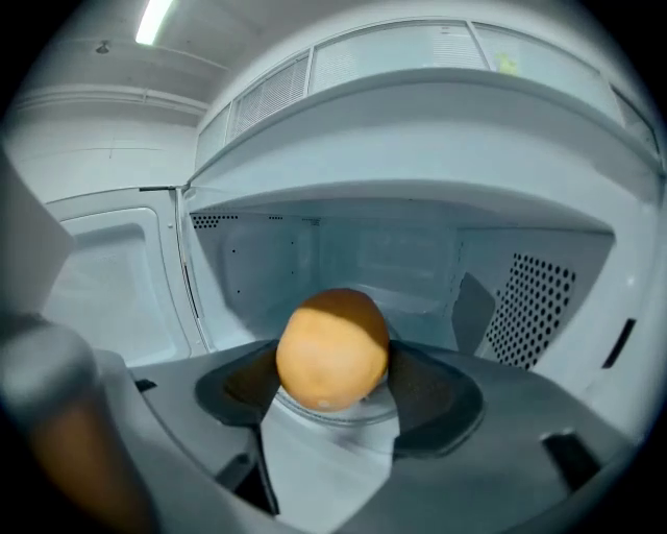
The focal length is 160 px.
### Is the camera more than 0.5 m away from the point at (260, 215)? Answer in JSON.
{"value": false}

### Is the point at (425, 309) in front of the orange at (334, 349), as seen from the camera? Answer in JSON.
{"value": false}

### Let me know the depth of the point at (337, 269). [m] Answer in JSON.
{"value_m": 0.376}

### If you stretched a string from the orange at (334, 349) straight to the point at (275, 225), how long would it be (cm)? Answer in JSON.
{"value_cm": 24.3}

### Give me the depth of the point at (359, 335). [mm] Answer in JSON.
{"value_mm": 75}

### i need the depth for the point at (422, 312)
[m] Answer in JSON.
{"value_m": 0.279}

